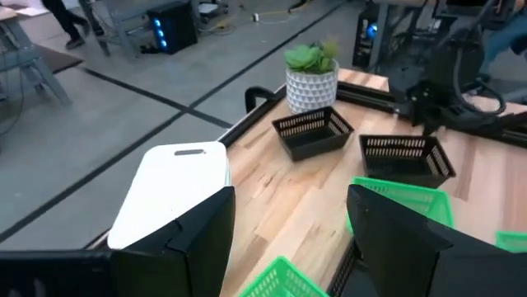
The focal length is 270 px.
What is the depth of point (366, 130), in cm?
65.9
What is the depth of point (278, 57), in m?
3.120
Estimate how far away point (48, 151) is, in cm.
210.7
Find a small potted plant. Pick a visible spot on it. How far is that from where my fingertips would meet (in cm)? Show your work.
Where the fingertips would meet: pixel (290, 198), depth ≈ 11.0 cm
Small potted plant: pixel (311, 63), depth ≈ 64.0 cm
Forward = object depth − fingertip depth = 64.0 − 11.0 = 53.0 cm
Right of the fingertips ≈ 9.9 cm
Down from the fingertips ≈ -23.1 cm
Straight-line distance = √(forward² + right² + down²) = √(53.0² + 9.9² + (-23.1)²) = 58.7 cm
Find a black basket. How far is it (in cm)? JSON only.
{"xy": [315, 131], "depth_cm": 66.4}
